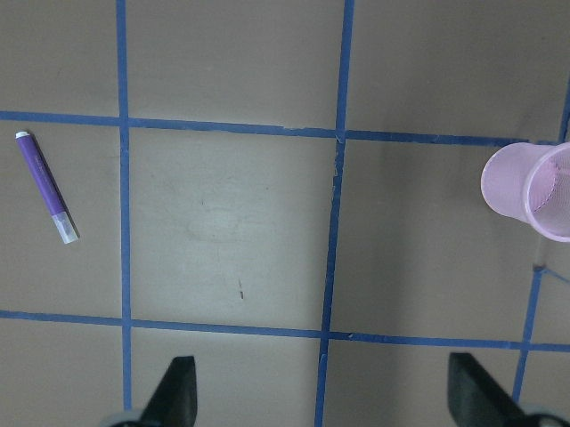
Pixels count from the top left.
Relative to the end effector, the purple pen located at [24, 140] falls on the left.
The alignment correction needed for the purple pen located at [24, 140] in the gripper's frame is 12.0in left and 4.2in up.
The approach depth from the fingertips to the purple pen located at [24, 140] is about 12.0in.
